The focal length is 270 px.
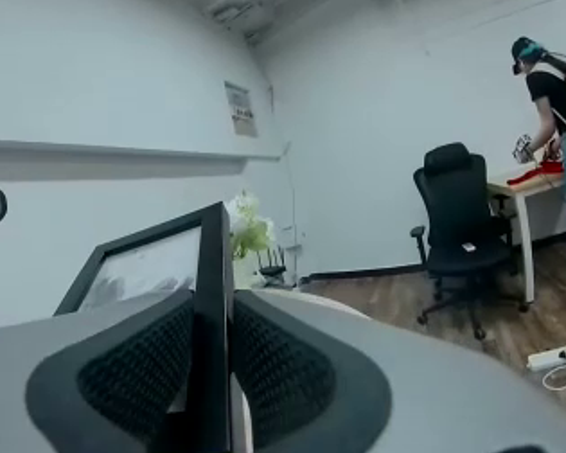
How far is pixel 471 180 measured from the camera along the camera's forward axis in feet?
5.942

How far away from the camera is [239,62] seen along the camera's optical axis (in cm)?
260.3

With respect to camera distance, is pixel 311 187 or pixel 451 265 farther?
pixel 311 187

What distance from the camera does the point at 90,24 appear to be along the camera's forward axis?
3.442 feet

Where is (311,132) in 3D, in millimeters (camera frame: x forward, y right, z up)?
(2956, 349, 1042)

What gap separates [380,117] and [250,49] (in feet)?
5.840

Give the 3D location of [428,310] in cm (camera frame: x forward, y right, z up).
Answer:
(180.3, 96.9, -57.4)

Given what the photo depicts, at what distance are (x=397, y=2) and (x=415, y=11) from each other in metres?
0.217

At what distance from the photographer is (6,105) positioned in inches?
27.69

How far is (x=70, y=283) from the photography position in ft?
3.587

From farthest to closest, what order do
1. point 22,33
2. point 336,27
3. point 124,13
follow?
point 336,27, point 124,13, point 22,33

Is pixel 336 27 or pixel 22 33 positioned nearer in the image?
pixel 22 33

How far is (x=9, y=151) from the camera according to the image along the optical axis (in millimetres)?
826

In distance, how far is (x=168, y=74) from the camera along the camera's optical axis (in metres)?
1.623

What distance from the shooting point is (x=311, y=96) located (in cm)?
286.2

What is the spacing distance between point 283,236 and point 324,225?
0.496m

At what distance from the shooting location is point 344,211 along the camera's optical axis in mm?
2993

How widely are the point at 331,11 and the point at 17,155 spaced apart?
327.1 centimetres

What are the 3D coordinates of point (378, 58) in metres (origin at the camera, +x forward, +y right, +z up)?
(2.483, 1.072, 1.673)

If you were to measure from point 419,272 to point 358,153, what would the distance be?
1340mm

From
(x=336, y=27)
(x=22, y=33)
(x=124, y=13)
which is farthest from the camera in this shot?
(x=336, y=27)

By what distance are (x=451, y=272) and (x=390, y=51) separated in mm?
2198

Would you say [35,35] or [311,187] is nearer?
[35,35]
